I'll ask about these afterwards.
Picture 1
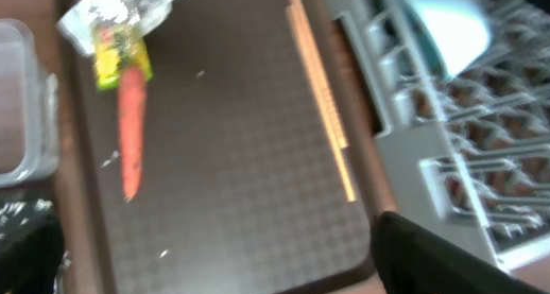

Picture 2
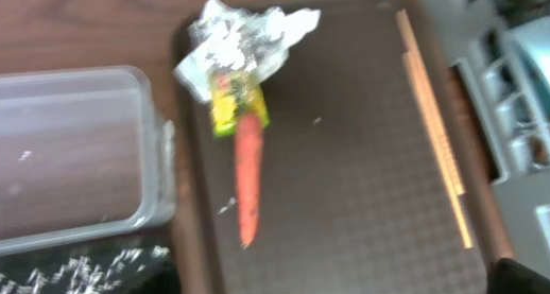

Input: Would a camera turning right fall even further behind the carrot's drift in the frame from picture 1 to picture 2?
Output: no
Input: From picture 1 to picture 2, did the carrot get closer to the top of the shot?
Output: no
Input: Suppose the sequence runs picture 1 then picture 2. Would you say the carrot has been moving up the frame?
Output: no
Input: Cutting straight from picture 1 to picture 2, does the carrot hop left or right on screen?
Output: right
